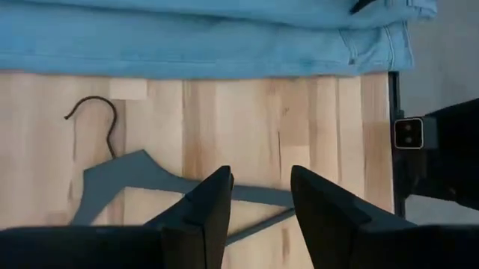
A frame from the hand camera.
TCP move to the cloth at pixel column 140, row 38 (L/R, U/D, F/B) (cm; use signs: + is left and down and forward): +13.8, -6.8, +23.0
